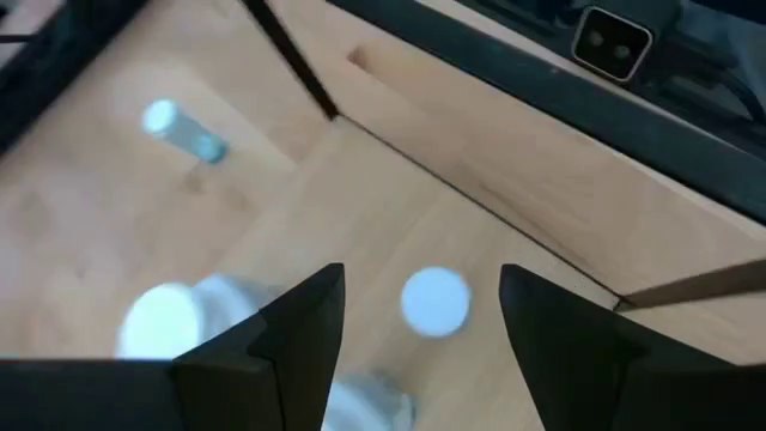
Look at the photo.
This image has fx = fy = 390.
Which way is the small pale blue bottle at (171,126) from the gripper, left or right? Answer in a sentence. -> To bring the tool in line with the small pale blue bottle at (171,126), nudge it left.
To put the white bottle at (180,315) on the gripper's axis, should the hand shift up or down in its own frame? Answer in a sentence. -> For pointing at the white bottle at (180,315), the required vertical shift in the gripper frame is down.
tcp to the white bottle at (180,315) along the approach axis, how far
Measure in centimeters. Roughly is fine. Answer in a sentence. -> The along-axis distance from the fingertips to the white bottle at (180,315) works out to 3 centimeters.
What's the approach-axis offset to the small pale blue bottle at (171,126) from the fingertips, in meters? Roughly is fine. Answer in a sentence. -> The approach depth from the fingertips to the small pale blue bottle at (171,126) is about 0.19 meters.
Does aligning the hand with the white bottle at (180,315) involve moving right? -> No.
